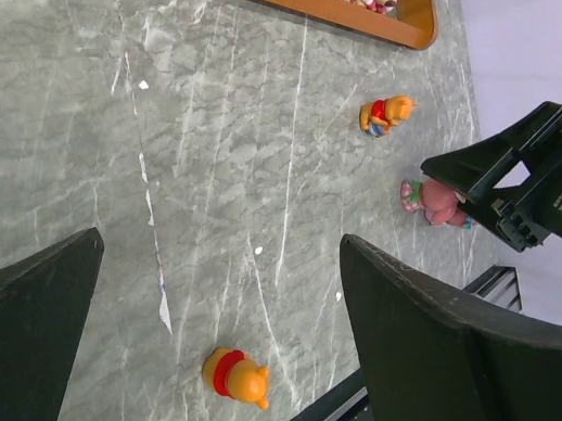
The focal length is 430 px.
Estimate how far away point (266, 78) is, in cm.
33.8
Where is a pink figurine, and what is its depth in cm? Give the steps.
Position in the image: (428, 195)
Edge pixels: (402, 186), (473, 223)
Apparent size = √((473 − 402)² + (223 − 186)²) = 80 px
Physical size ≈ 8.3 cm
Depth = focal length × physical size / apparent size = 430 × 8.3 / 80 = 44.6 cm
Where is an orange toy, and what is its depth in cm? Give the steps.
Position in the image: (232, 374)
Edge pixels: (232, 397), (246, 355)
Apparent size = √((246 − 232)² + (397 − 355)²) = 44 px
Physical size ≈ 2.5 cm
Depth = focal length × physical size / apparent size = 430 × 2.5 / 44 = 24.4 cm
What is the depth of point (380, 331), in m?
0.106
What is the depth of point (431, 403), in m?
0.078
